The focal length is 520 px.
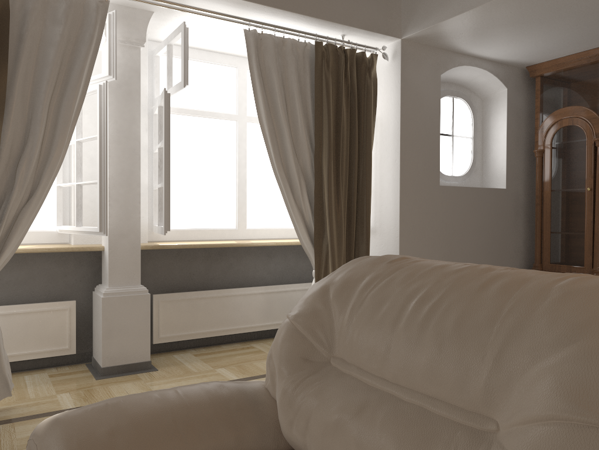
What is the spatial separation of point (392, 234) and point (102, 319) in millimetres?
2094

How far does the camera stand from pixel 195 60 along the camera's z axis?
404cm

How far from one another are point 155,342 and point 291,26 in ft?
7.87

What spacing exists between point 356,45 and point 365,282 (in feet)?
9.37

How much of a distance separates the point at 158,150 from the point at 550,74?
3.26m

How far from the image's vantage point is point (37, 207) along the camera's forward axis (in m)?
2.74

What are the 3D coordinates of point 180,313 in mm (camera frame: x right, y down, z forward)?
(-867, 645, 3776)

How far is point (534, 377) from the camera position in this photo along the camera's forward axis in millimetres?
795

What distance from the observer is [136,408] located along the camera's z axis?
46.8 inches

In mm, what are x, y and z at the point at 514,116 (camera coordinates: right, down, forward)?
(1862, -940, 4493)

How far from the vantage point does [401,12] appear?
149 inches

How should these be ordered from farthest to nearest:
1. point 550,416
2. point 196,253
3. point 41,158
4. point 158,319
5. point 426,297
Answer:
point 196,253 → point 158,319 → point 41,158 → point 426,297 → point 550,416

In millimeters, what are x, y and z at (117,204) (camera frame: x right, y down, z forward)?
(-1153, -131, 3283)

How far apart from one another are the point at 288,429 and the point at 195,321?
9.05ft

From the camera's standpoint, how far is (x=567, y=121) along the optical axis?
421 cm

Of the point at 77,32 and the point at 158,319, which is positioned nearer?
the point at 77,32

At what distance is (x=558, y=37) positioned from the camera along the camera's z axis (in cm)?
375

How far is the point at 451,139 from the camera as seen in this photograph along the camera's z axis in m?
4.44

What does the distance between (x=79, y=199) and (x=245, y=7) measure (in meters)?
1.59

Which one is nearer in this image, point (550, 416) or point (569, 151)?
point (550, 416)

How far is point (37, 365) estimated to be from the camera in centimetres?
338

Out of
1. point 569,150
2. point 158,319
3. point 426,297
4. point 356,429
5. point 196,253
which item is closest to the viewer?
point 356,429

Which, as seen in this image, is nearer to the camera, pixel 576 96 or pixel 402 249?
pixel 402 249
